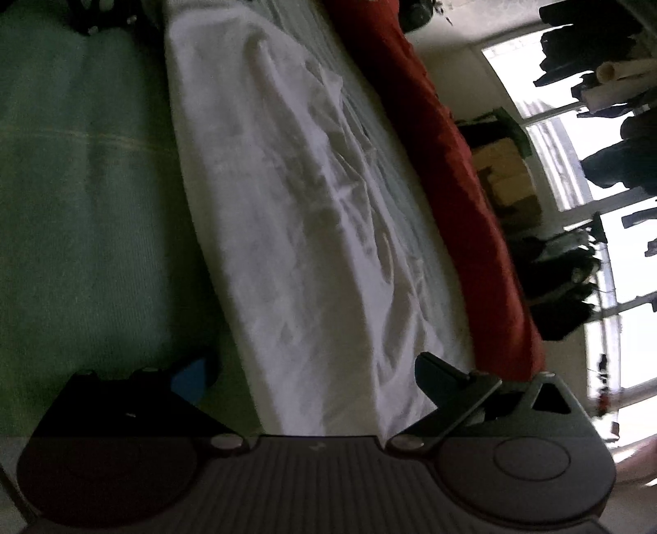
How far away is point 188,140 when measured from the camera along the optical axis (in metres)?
0.139

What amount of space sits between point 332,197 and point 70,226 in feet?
0.563

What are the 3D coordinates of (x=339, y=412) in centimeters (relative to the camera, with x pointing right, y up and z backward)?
(1.5, -7.7, -17.3)

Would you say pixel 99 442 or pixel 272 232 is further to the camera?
pixel 272 232

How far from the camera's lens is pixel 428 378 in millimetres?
117

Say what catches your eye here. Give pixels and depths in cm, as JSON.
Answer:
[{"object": "red fabric strip", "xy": [452, 164], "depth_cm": 52.5}, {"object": "green woven bedcover", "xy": [82, 206], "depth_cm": 9.7}]

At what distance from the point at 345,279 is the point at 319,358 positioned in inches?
2.26

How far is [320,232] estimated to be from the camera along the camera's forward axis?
0.203 meters

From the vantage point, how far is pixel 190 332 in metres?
0.129

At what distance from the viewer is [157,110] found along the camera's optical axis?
0.134 meters

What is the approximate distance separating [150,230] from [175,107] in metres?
0.074

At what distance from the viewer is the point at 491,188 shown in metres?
1.354

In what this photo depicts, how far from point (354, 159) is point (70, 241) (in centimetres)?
26.1

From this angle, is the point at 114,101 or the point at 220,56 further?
the point at 220,56

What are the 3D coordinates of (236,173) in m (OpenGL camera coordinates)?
(-0.044, 0.061, -0.161)

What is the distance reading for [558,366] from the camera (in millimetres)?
1542

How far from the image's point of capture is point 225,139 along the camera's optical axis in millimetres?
161
